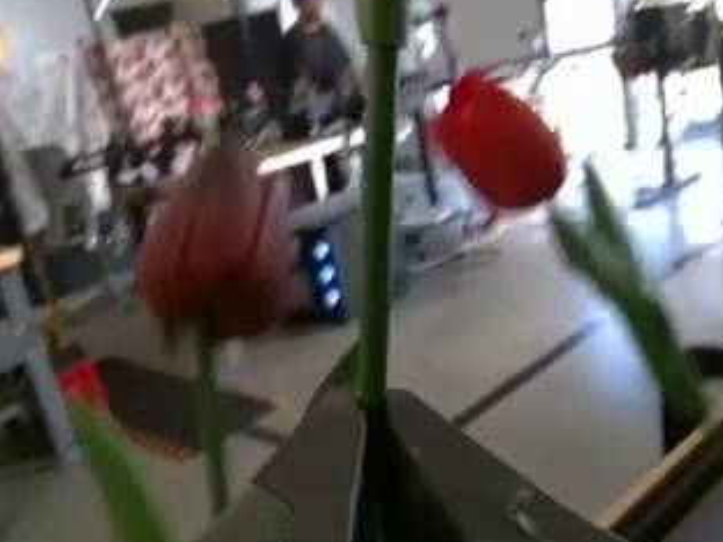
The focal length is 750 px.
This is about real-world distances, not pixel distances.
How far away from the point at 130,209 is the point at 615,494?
2691 millimetres

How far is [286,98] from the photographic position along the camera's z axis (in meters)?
4.08

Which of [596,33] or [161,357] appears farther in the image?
[596,33]

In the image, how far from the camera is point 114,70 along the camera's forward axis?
13.075 ft

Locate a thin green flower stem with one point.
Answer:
(374, 221)

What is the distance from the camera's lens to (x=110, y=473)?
0.16 metres

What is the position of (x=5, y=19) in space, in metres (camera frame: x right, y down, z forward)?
(-2.023, -1.429, 4.143)

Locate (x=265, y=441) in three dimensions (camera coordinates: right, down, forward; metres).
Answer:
(-0.350, 0.615, 2.669)

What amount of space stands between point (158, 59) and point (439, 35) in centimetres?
165.0

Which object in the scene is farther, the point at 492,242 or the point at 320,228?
the point at 492,242

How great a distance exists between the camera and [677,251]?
3.63 meters

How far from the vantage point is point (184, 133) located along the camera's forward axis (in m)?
3.76

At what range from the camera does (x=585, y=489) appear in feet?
6.66

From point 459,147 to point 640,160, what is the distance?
180.75 inches

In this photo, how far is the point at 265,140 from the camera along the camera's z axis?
394.4 centimetres

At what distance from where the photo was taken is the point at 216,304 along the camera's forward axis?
0.517 ft

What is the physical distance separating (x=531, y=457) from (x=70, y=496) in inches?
61.96
